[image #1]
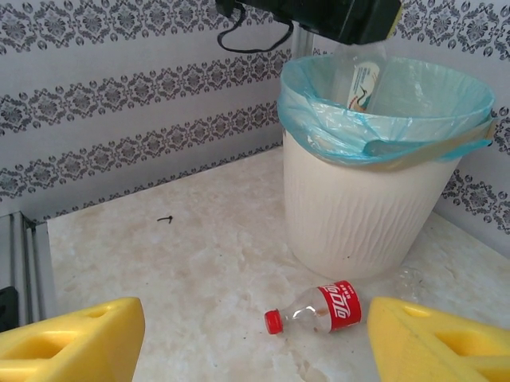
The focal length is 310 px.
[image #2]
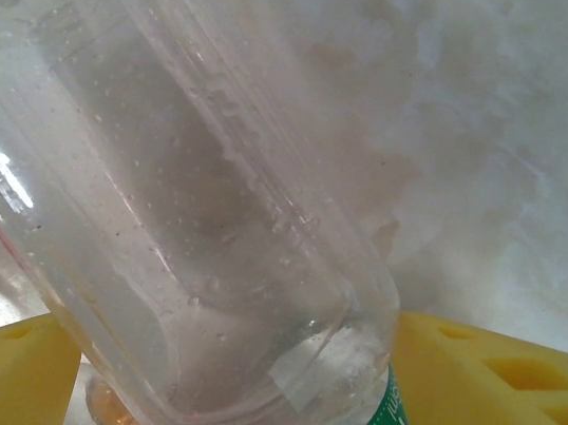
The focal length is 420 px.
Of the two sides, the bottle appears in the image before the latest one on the right.
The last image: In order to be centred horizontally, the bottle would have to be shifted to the right.
